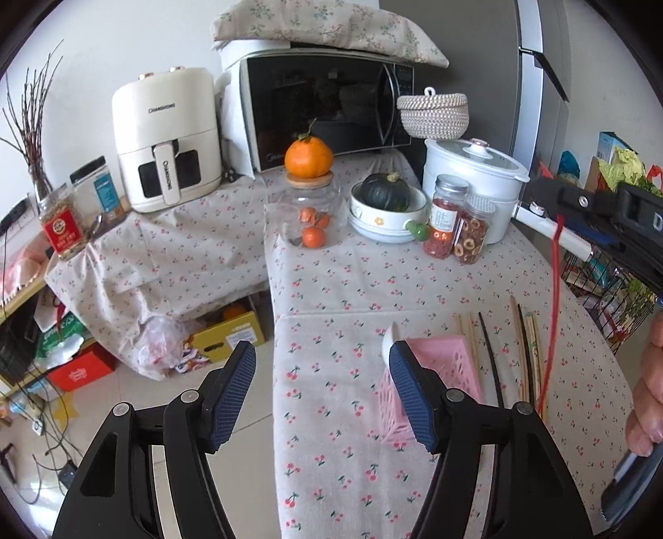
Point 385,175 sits 46.2 cm from the camera.
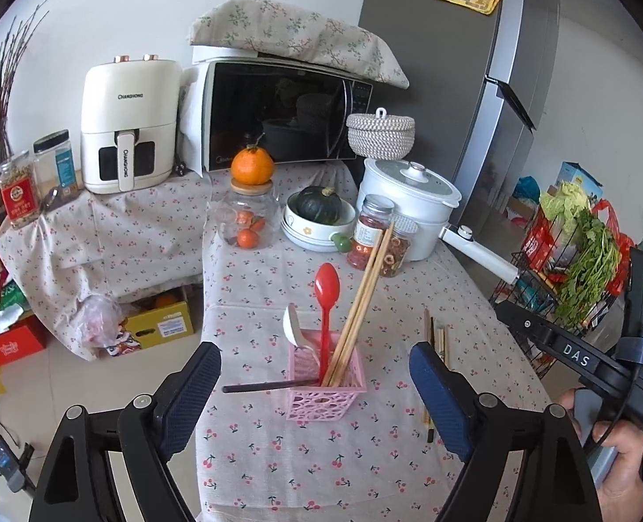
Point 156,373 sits 57.3 cm from the camera.
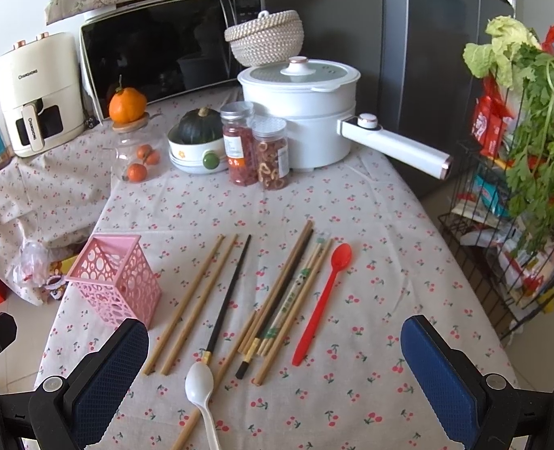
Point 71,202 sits 66.7 cm from the camera.
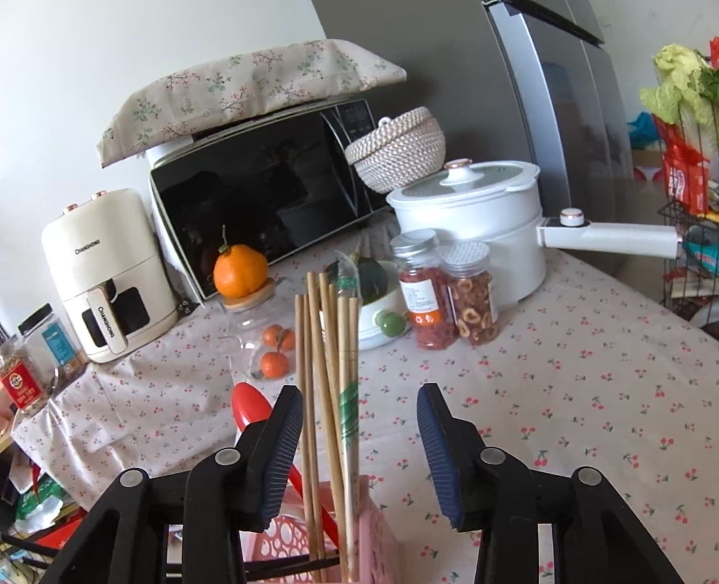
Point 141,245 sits 52.1 cm from the camera.
